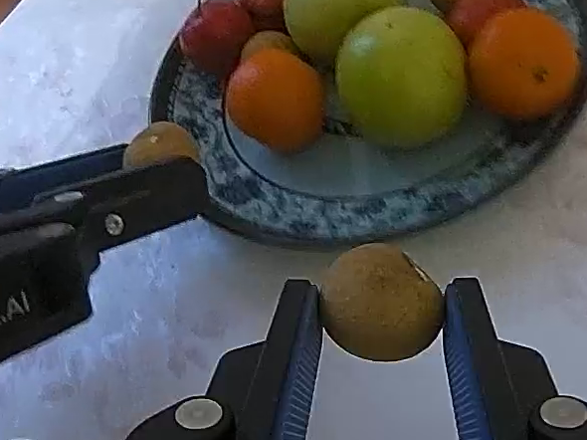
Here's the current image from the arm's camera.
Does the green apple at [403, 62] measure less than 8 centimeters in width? yep
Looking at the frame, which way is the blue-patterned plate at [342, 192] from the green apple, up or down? down
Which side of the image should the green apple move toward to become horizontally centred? left
